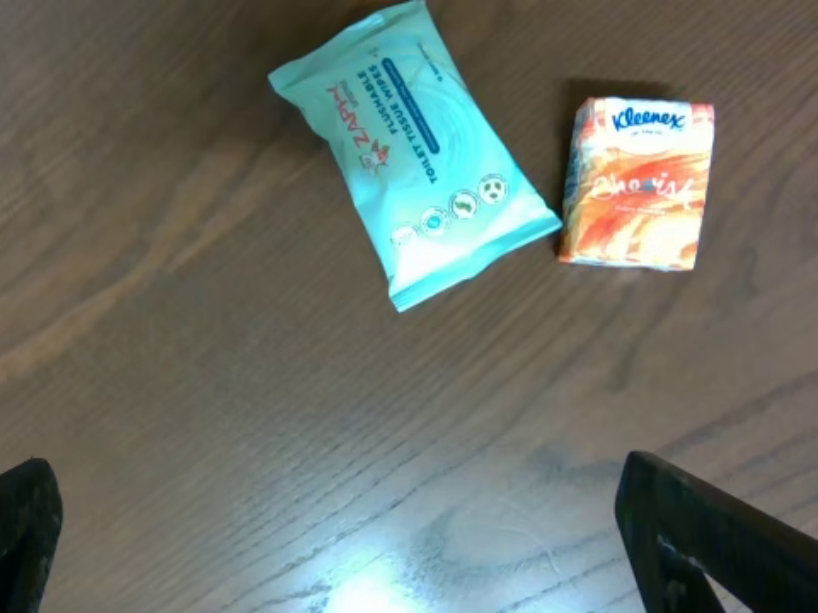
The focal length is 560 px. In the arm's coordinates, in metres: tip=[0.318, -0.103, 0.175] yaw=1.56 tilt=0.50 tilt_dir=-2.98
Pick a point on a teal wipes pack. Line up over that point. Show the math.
Teal wipes pack: at (449, 205)
Going straight down, the gripper lands at: (366, 397)
Gap right in the image ≈ 0.039 m
Gap up in the image ≈ 0.090 m
Image right, in the arm's axes = (cos(yaw), sin(yaw)) = (cos(1.56), sin(1.56)) = (0.011, 1.000)
Image up, in the arm's axes = (-sin(yaw), cos(yaw)) = (-1.000, 0.011)
Move = gap right × image right + gap up × image up = 0.039 × (0.011, 1.000) + 0.090 × (-1.000, 0.011) = (-0.090, 0.040) m
New position = tip + move = (0.318, -0.103) + (-0.090, 0.040) = (0.228, -0.063) m
Length of the move = √((-0.090)² + 0.040²) = 0.098 m
Already lined up (within 0.02 m)? 0.098 ≥ 0.02, so no
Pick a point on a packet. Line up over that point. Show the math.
Packet: at (643, 138)
Going straight down, the gripper lands at: (366, 397)
Gap right in the image ≈ 0.122 m
Gap up in the image ≈ 0.117 m
Image right, in the arm's axes = (cos(yaw), sin(yaw)) = (cos(1.56), sin(1.56)) = (0.011, 1.000)
Image up, in the arm's axes = (-sin(yaw), cos(yaw)) = (-1.000, 0.011)
Move = gap right × image right + gap up × image up = 0.122 × (0.011, 1.000) + 0.117 × (-1.000, 0.011) = (-0.116, 0.123) m
New position = tip + move = (0.318, -0.103) + (-0.116, 0.123) = (0.202, 0.020) m
Length of the move = √((-0.116)² + 0.123²) = 0.169 m
Already lined up (within 0.02 m)? 0.169 ≥ 0.02, so no
